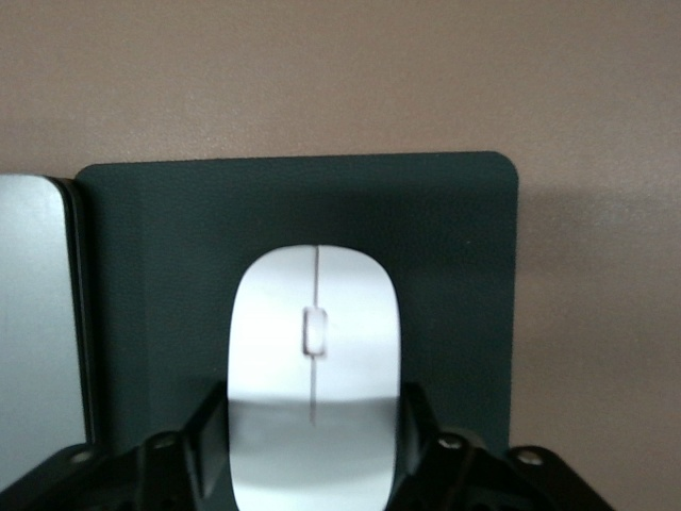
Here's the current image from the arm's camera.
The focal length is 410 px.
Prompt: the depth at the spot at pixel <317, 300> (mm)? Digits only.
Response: 138

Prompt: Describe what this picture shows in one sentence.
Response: A white computer mouse sits on a dark mat on a brown surface, between the black fingers of a gripper, with part of a flat silver object at the left edge.

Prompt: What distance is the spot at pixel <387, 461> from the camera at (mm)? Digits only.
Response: 140

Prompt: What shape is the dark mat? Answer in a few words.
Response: Rectangle with rounded corners

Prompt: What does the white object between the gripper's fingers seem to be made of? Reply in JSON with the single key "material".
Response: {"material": "plastic"}

